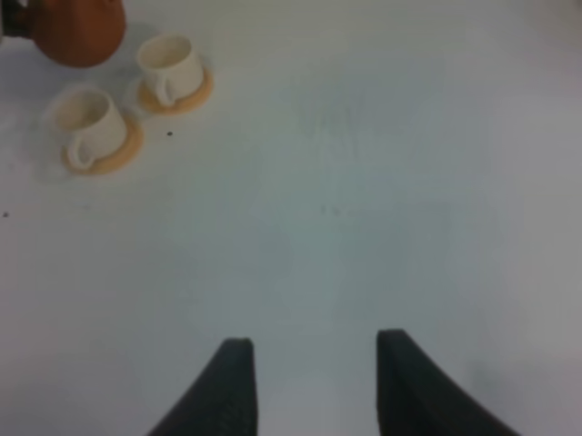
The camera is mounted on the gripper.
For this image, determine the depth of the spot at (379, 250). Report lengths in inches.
17.1 inches
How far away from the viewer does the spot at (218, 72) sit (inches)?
23.4 inches
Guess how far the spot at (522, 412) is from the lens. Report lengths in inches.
4.5 inches
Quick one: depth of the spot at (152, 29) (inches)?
26.0 inches
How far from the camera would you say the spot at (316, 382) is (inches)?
14.7 inches
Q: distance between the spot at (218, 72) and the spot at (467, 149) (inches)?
10.9 inches
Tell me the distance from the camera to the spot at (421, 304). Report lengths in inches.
15.8 inches
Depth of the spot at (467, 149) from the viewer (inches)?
19.3 inches
